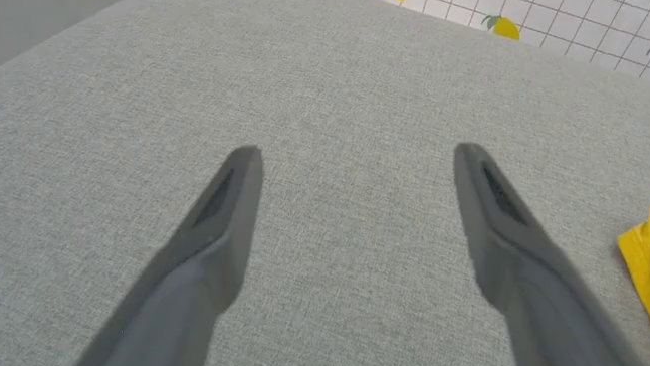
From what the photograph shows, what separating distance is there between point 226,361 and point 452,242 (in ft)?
0.416

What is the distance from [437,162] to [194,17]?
241 mm

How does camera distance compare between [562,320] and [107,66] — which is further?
[107,66]

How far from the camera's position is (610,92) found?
412mm

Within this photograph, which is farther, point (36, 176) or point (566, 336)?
point (36, 176)

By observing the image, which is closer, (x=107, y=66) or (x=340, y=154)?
(x=340, y=154)

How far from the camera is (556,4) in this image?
875 mm

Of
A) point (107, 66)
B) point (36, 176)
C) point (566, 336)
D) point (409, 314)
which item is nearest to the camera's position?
point (566, 336)

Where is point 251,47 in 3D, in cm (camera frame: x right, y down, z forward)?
(-5.7, -10.6, 37.4)

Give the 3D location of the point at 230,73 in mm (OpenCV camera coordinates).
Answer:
(-68, -78, 345)

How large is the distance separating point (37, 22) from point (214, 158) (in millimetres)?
948

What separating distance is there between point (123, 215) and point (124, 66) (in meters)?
0.138

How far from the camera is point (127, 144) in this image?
289 mm

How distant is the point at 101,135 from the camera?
11.53 inches

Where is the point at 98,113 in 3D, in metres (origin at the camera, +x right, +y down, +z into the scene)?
(-0.141, -0.044, 0.305)

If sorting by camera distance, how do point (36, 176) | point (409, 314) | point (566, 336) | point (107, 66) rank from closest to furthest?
point (566, 336) → point (409, 314) → point (36, 176) → point (107, 66)

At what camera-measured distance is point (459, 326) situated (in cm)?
23.3

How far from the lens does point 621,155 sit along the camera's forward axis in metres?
0.335

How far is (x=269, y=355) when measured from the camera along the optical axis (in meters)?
0.218

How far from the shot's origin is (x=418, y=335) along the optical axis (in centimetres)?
22.9

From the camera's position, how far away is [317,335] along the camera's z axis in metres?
0.225

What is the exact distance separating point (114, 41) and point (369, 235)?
0.254 m

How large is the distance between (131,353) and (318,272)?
7.07 inches
